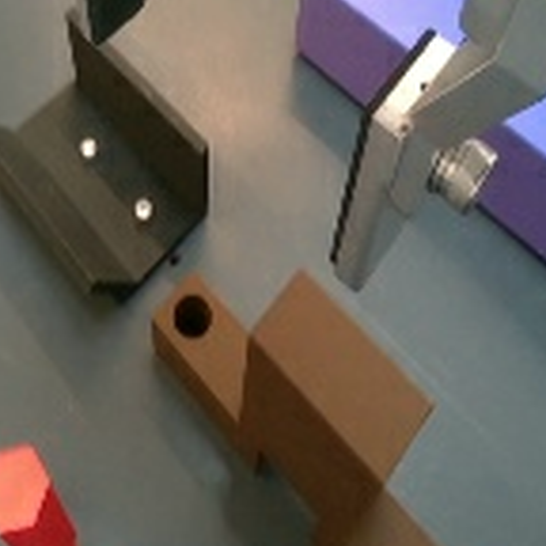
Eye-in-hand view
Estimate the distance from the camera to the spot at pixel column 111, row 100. 0.354 meters
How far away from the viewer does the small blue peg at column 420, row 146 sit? I don't see any small blue peg in this image.
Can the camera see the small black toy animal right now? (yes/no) no
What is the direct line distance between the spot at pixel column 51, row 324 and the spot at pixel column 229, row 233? 0.111 meters
